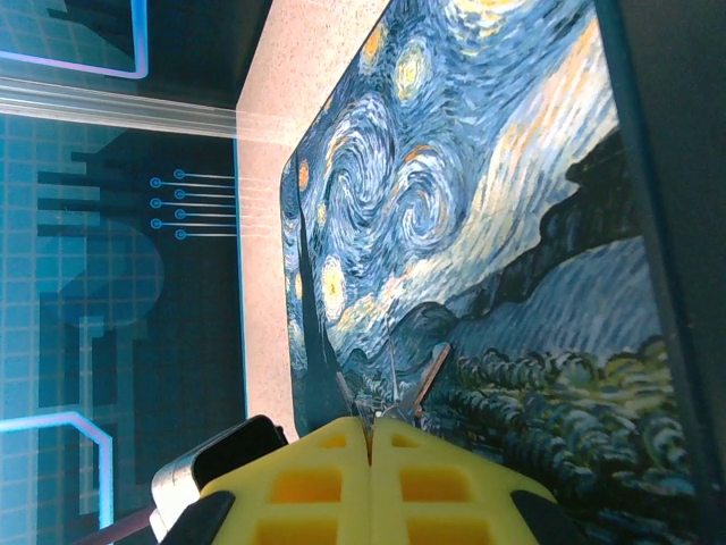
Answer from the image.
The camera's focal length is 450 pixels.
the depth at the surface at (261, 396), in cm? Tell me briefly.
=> In this image, the depth of the surface at (261, 396) is roughly 61.3cm.
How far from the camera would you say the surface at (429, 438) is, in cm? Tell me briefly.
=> The camera sees the surface at (429, 438) at a depth of 8.0cm.
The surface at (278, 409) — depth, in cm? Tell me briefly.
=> Measured from the camera, the surface at (278, 409) is 52.8cm away.
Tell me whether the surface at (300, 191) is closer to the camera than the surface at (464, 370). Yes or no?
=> no
